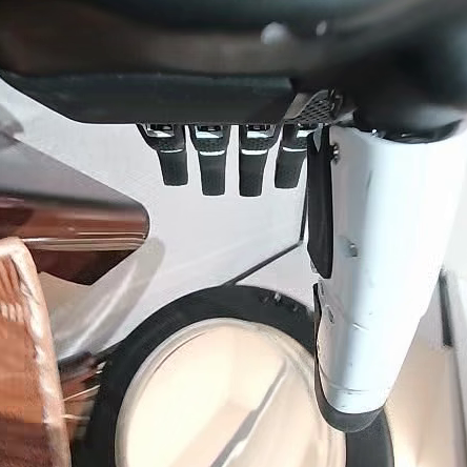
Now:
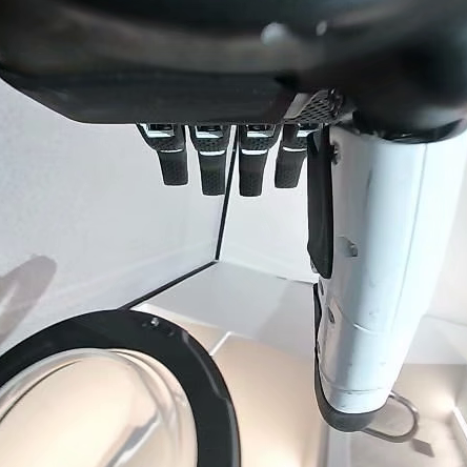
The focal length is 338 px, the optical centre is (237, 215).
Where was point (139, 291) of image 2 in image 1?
[238, 269]
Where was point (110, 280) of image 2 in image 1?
[211, 260]
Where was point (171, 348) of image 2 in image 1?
[297, 322]
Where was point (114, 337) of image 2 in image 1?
[238, 311]
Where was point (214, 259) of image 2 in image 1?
[300, 240]
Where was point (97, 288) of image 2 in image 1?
[200, 268]
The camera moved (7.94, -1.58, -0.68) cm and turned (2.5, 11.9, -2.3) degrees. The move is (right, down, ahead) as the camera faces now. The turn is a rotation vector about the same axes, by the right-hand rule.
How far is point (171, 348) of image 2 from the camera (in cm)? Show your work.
In image 1: (297, 322)
Lens distortion: small
Corrected for the turn = (297, 322) rotated by (-2.5, -11.9, 2.3) degrees = (222, 338)
Parallax in x = 222 − 171 = 51 px
Pixels from centre = 222 − 237 = -15 px
Depth = (focal length × move right − pixels from centre × move ahead) ÷ parallax = (338 × 7.94 − (-15) × (-0.68)) ÷ 51 = (2683.72 − 10.2) ÷ 51 = 2673.52 ÷ 51 = 52.4 cm
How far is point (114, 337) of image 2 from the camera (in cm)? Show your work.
In image 1: (238, 311)
Lens distortion: small
Corrected for the turn = (238, 311) rotated by (-2.5, -11.9, 2.3) degrees = (162, 328)
Parallax in x = 162 − 114 = 48 px
Pixels from centre = 162 − 237 = -75 px
Depth = (focal length × move right − pixels from centre × move ahead) ÷ parallax = (338 × 7.94 − (-75) × (-0.68)) ÷ 48 = (2683.72 − 51) ÷ 48 = 2632.72 ÷ 48 = 54.8 cm
